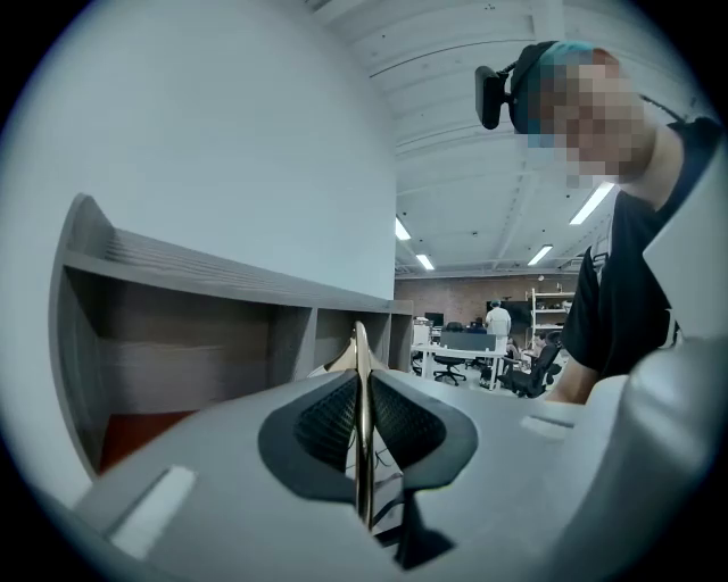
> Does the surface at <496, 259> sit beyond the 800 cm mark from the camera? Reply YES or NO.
NO
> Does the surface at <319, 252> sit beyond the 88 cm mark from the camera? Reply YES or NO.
NO
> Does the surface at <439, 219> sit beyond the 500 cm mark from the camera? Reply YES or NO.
NO
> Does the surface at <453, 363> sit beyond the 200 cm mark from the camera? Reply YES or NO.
YES
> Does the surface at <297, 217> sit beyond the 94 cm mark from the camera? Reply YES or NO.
NO
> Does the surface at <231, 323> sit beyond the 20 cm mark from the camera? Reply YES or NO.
YES
